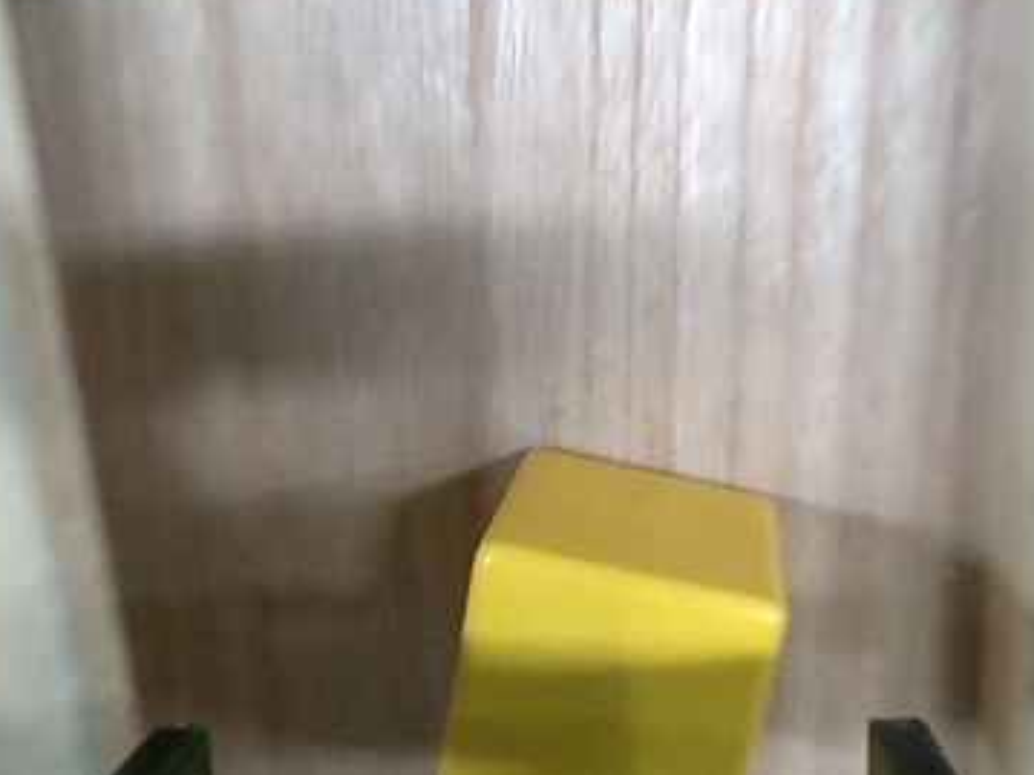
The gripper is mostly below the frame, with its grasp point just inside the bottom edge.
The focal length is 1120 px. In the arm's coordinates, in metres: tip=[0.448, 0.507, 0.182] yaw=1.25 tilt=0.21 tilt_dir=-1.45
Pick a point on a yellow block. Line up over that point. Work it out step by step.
Yellow block: at (623, 632)
Where the gripper would land: (541, 741)
Gap right in the image ≈ 0.013 m
Gap up in the image ≈ 0.019 m
Image right, in the arm's axes = (cos(yaw), sin(yaw)) = (cos(1.25), sin(1.25)) = (0.315, 0.949)
Image up, in the arm's axes = (-sin(yaw), cos(yaw)) = (-0.949, 0.315)
Move = gap right * image right + gap up * image up = 0.013 * (0.315, 0.949) + 0.019 * (-0.949, 0.315) = (-0.014, 0.018) m
Goal = tip + move = (0.448, 0.507) + (-0.014, 0.018) = (0.434, 0.525) m
Length of the move = sqrt((-0.014)^2 + 0.018^2) = 0.023 m
Already lined up (within 0.02 m)? 0.023 >= 0.02, so no
